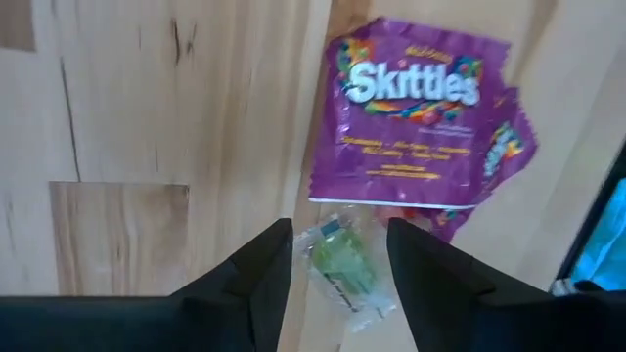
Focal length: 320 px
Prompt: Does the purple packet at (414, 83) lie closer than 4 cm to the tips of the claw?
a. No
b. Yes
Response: a

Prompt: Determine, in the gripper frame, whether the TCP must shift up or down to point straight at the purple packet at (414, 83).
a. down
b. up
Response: b

